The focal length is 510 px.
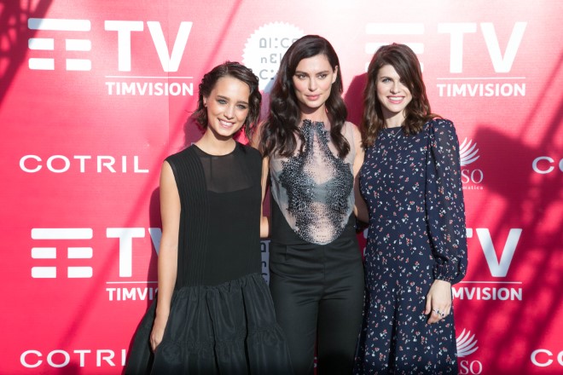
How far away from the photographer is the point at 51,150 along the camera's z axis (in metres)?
2.58

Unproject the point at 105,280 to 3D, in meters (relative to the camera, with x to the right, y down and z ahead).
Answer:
(-0.92, 0.49, 2.64)

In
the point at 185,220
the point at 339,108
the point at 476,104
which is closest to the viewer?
the point at 185,220

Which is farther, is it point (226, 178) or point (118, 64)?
point (118, 64)

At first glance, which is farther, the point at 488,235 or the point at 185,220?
the point at 488,235

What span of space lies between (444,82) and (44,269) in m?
2.27

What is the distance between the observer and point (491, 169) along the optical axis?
264 centimetres

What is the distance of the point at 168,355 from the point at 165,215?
493 mm

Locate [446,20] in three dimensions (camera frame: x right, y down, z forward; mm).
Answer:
(839, -848, 2580)

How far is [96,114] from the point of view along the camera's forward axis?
102 inches

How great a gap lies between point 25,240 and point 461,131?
7.59 ft

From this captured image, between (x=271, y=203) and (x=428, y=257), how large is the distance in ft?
2.21

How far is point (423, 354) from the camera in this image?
1.92m

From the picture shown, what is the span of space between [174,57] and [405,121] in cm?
123

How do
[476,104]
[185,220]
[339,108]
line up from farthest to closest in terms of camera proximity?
[476,104]
[339,108]
[185,220]

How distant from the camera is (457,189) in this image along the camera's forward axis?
1.91 metres

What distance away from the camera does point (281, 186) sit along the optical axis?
2.09 m

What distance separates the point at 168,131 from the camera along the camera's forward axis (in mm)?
2605

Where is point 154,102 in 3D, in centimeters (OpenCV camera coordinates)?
(-65, -43, 259)

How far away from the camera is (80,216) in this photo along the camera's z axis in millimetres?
2609

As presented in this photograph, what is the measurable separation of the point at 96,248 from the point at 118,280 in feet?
0.67

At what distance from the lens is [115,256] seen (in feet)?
8.66
